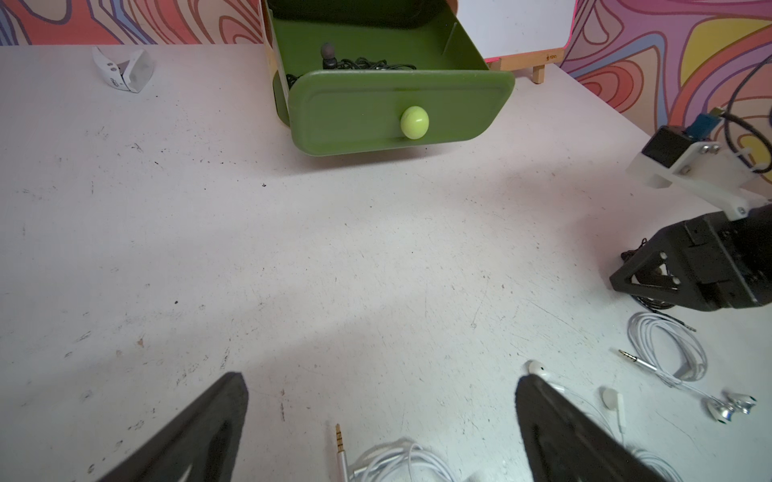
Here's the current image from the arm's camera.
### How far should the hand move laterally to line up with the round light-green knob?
About 2.2 cm to the right.

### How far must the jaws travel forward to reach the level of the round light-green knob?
Close to 17.3 cm.

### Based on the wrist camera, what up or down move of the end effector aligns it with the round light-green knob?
It's 6.6 cm up.

